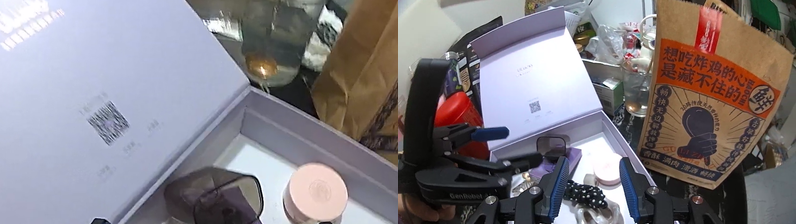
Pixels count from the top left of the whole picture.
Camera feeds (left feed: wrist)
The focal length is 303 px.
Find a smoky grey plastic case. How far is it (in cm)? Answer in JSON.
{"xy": [216, 208], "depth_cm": 15.9}
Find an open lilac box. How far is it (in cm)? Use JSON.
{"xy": [326, 133], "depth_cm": 21.9}
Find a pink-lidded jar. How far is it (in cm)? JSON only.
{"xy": [317, 193], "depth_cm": 21.9}
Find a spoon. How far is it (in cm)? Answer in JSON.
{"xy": [262, 68], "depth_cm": 31.2}
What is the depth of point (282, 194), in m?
0.241
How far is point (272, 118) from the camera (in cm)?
24.2
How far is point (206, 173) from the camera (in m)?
0.186
